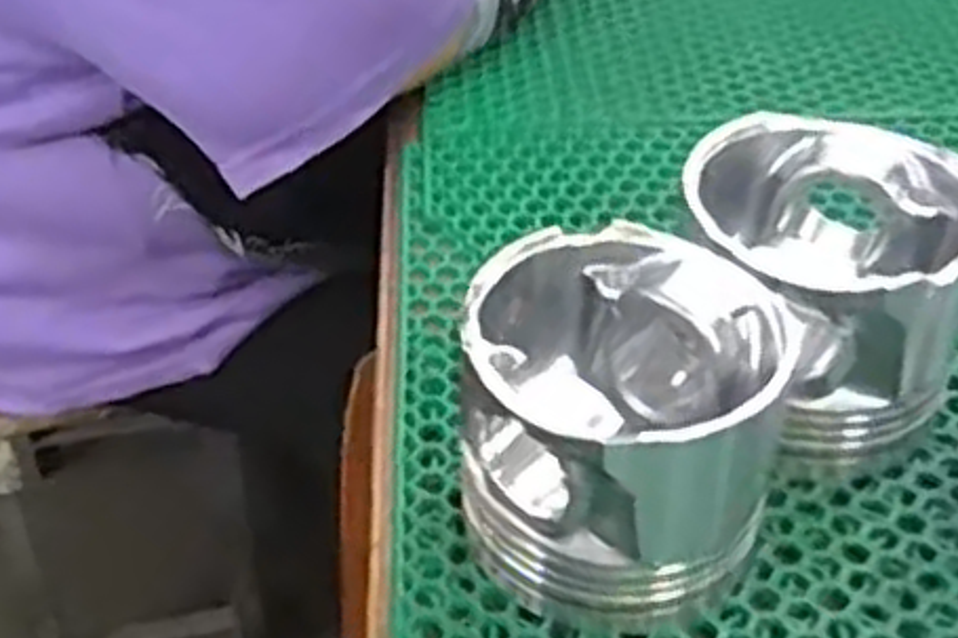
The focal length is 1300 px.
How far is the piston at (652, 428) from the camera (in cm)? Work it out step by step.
Opposite edges: (629, 222), (629, 635)
Real span ≈ 13.0 cm
Apparent span = 635 - 222 = 413 px
Depth = focal length · real span / apparent span = 1300 · 13.0 / 413 = 40.9 cm
